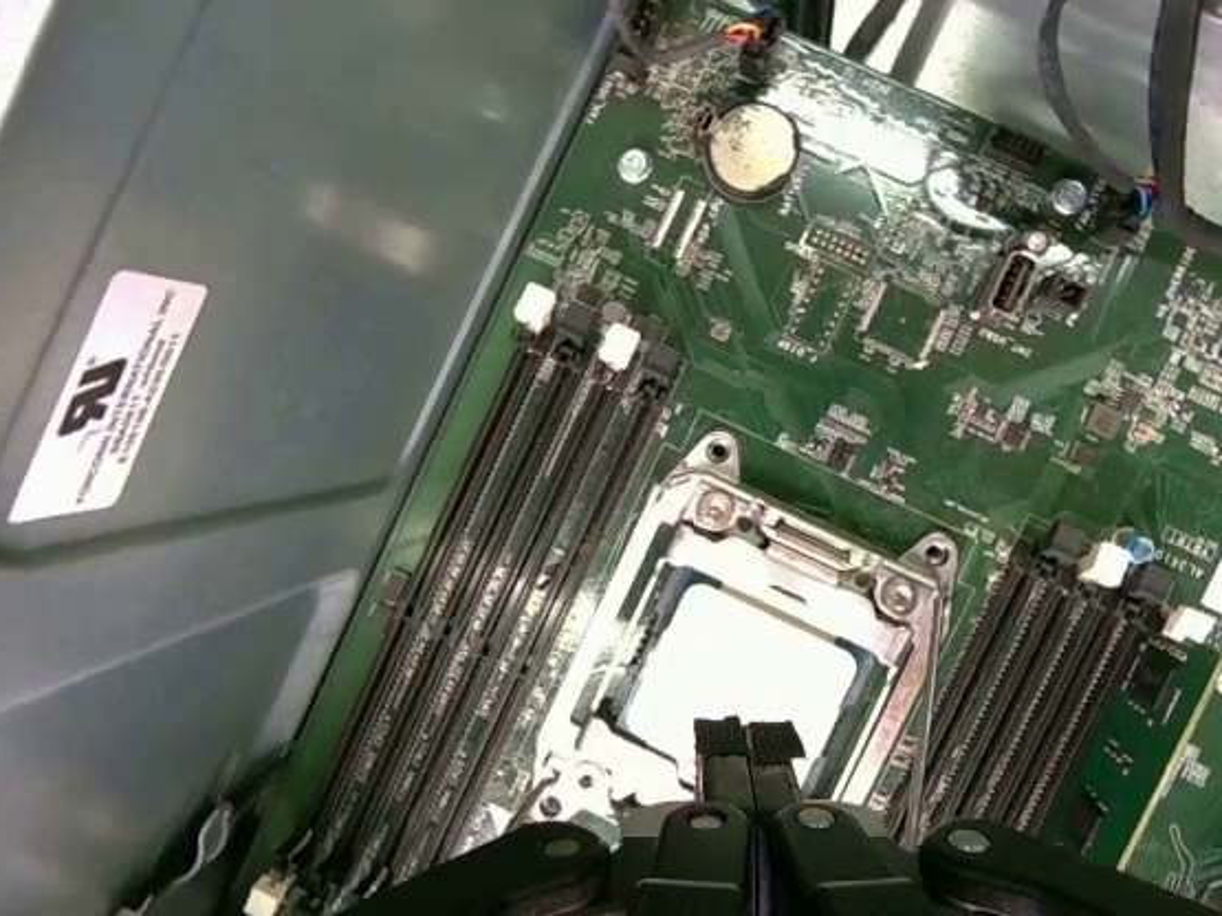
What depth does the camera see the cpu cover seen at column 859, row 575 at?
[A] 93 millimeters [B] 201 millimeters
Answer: B
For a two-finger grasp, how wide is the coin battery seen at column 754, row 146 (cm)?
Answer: 2.1 centimeters
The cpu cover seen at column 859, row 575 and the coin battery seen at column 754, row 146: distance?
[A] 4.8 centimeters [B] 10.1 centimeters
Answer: B
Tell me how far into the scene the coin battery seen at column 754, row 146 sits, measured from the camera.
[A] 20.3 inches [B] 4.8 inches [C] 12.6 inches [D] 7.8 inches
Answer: D
